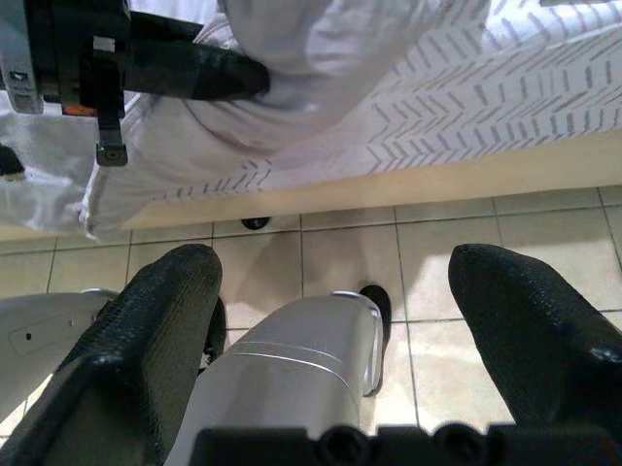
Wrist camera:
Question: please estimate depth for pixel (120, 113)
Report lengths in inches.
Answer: Around 8 in.

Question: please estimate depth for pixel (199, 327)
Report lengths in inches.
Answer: Around 3 in.

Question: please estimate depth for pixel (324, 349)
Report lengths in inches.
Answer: Around 9 in.

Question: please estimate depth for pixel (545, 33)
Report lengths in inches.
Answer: Around 13 in.

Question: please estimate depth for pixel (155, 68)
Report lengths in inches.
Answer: Around 9 in.

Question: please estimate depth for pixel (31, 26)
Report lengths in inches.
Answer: Around 7 in.

